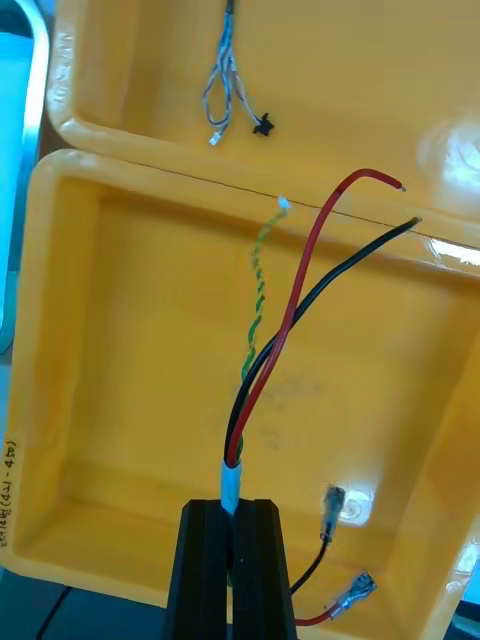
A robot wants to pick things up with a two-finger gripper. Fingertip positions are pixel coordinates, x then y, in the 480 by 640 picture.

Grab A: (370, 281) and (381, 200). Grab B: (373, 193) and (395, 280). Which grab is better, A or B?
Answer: B

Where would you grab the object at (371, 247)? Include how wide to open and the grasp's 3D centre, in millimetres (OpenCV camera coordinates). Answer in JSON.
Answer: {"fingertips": [[371, 215], [394, 257]], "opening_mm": 27, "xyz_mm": [86, -47, 222]}

